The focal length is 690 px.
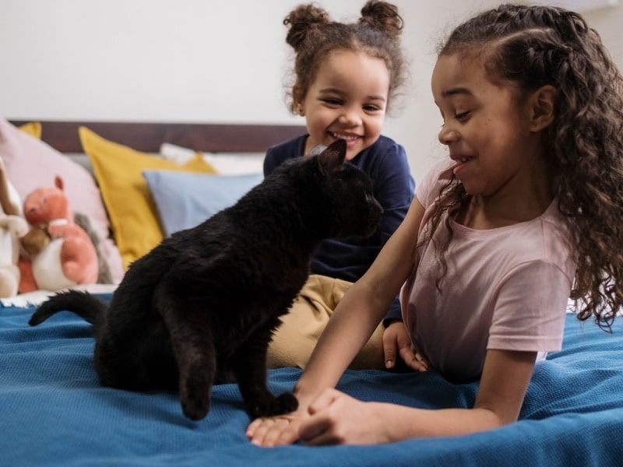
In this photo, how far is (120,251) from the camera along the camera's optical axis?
8.65ft

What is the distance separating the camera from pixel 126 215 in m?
2.71

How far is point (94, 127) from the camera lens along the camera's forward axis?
2.95 meters

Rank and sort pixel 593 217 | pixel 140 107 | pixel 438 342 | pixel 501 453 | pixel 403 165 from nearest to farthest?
1. pixel 501 453
2. pixel 593 217
3. pixel 438 342
4. pixel 403 165
5. pixel 140 107

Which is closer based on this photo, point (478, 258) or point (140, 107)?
point (478, 258)

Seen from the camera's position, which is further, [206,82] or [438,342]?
[206,82]

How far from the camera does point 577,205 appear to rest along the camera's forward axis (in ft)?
3.72

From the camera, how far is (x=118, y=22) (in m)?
3.05

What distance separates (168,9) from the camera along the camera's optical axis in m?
3.15

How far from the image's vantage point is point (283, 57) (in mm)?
3424

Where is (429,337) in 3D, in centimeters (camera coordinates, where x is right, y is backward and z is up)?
(23, -134, -20)

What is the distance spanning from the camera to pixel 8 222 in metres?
2.21

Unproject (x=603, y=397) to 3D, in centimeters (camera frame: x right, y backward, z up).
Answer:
(49, -116, -27)

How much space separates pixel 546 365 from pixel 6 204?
5.71 ft

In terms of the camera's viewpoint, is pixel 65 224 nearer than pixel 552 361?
No

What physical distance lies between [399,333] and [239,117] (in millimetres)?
2077

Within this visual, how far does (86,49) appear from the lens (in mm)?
3004

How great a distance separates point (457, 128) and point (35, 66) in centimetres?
230

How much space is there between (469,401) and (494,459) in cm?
33

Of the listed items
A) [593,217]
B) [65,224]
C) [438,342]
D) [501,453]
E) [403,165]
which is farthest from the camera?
[65,224]

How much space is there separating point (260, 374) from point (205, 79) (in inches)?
95.1

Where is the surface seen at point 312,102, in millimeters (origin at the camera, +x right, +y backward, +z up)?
(3, -1888, 358)

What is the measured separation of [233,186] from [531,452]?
2.10 meters
